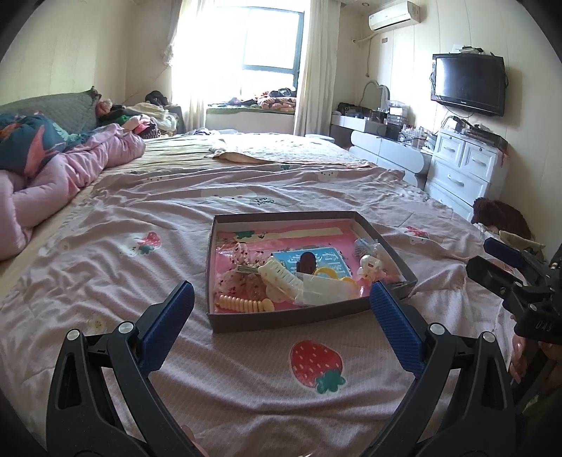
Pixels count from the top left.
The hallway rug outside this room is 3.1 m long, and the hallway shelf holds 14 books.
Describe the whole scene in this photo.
A dark-edged tray holding an assortment of small items sits on a bed in a bright bedroom. Black gripper arms reach in from the bottom and right, and bunched-up bedding lies on the left. Behind the bed are a window with pale curtains, white drawers and a wall-mounted screen.
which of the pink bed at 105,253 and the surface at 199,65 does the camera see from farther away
The surface at 199,65
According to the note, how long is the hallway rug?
The hallway rug is 3.1 m long.
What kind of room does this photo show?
It shows a bedroom.
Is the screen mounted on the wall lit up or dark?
The screen is dark.
